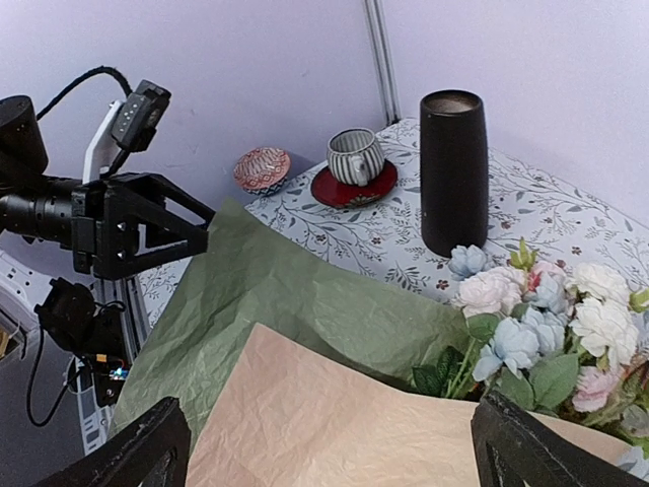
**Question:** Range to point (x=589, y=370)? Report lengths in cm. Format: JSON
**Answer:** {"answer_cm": 22.8}

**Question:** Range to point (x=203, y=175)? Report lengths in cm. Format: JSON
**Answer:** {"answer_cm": 65.7}

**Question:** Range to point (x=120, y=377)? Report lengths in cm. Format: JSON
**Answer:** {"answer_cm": 41.6}

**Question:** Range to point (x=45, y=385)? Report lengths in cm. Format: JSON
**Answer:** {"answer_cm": 44.2}

